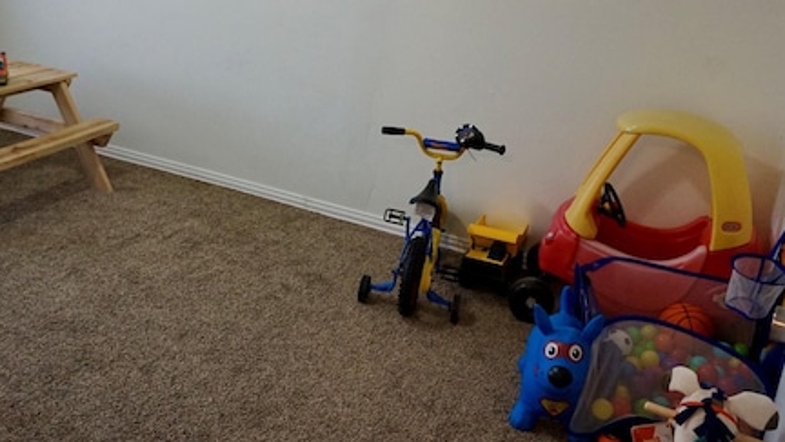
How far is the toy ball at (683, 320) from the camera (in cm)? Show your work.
Endpoints: (660, 312), (714, 333)
Real span ≈ 17.1 cm
Span in the image = sqrt((714 - 660)^2 + (333 - 312)^2) = 58 px
Focal length ≈ 770 px
Distance from the camera = focal length * real span / span in the image = 770 * 17.1 / 58 = 227.0 cm
